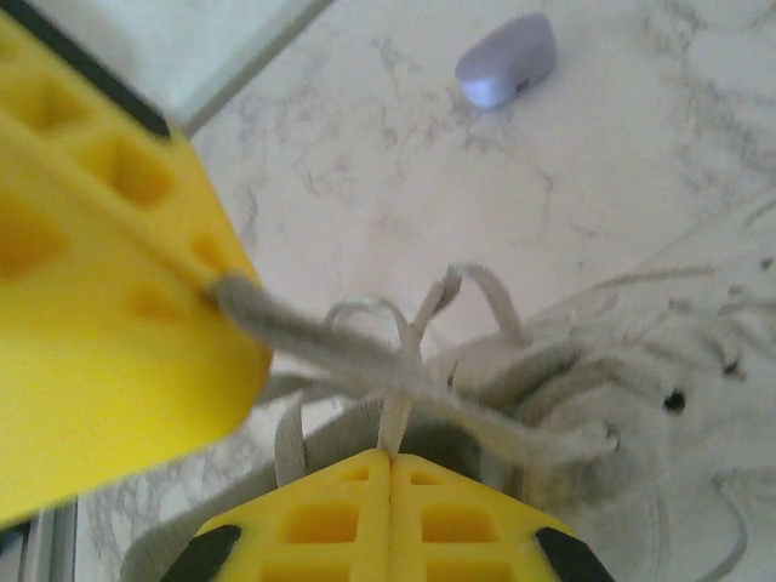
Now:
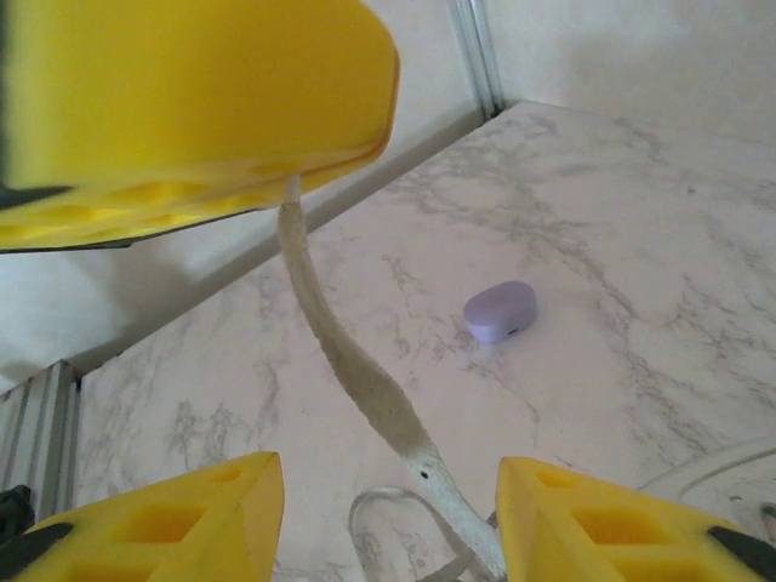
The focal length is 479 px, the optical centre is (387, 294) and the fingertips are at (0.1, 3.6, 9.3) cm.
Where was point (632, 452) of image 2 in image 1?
[682, 204]
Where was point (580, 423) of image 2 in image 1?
[609, 181]
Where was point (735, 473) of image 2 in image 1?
out of view
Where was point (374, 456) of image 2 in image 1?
[354, 260]
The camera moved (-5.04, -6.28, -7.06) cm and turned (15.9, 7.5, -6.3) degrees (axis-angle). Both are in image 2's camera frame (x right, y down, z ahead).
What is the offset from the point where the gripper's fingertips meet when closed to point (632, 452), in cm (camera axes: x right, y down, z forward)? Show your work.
Same point in image 1: (682, 204)
Lens distortion: small
With the camera's turn undone = (682, 204) rotated by (-15.9, -7.5, 6.3) degrees = (601, 367)
Disparity in y = 367 - 452 = -85 px
Pixels from centre = 367 - 294 = 73 px
Depth = (focal length × move down - pixels from centre × move ahead) / disparity = (479 × (-6.28) - 73 × (-7.06)) / (-85) = (-3008.12 - (-515.38)) / (-85) = -2492.74 / (-85) = 29.3 cm
Right of the camera ≈ 15.1 cm
Down from the camera ≈ 9.8 cm
Offset = (right, down, depth) - fingertips = (15.1, 9.8, 29.3) - (0.1, 3.6, 9.3) = (15.0, 6.2, 20.0) cm
Between the fingers? no
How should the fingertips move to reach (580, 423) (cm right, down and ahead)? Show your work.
Same point in image 1: (609, 181)
Lens distortion: small
With the camera's turn undone = (609, 181) rotated by (-15.9, -7.5, 6.3) degrees = (536, 338)
Disparity in y = 338 - 423 = -85 px
Pixels from centre = 338 - 294 = 44 px
Depth = (focal length × move down - pixels from centre × move ahead) / disparity = (479 × (-6.28) - 44 × (-7.06)) / (-85) = (-3008.12 - (-310.64)) / (-85) = -2697.48 / (-85) = 31.7 cm
Right of the camera = (x - centre x) × depth / focal length = (580 - 387) × 31.7 / 479 = 12.8 cm
Down from the camera = (y - centre y) × depth / focal length = (423 - 294) × 31.7 / 479 = 8.5 cm
Offset = (right, down, depth) - fingertips = (12.8, 8.5, 31.7) - (0.1, 3.6, 9.3) = (12.7, 4.9, 22.4) cm
Between the fingers? no
